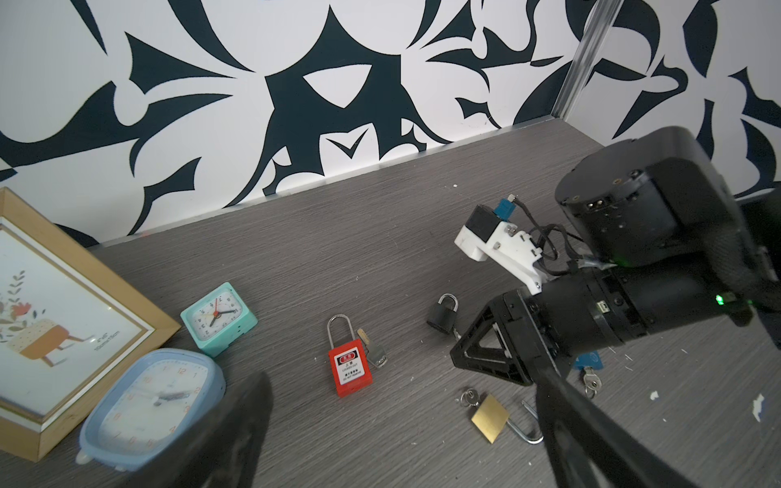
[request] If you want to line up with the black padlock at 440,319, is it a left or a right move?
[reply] right
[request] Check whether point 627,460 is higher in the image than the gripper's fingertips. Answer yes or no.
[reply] no
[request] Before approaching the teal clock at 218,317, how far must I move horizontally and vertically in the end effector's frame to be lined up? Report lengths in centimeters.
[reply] left by 21.6 centimeters / down by 14.3 centimeters
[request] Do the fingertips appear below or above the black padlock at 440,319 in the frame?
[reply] below
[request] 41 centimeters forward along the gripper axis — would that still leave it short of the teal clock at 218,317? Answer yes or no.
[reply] no
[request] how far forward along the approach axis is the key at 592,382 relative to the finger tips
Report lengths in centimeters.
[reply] 14.4 centimeters
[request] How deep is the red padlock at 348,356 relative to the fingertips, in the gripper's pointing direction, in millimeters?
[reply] 159 millimeters
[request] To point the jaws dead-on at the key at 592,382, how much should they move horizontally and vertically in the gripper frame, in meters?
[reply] right by 0.222 meters / down by 0.196 meters
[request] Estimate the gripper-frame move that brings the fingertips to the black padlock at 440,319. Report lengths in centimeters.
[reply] right by 5.5 centimeters / down by 16.2 centimeters / forward by 20.5 centimeters
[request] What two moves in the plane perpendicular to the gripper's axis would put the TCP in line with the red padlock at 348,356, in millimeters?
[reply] left by 57 millimeters / down by 170 millimeters
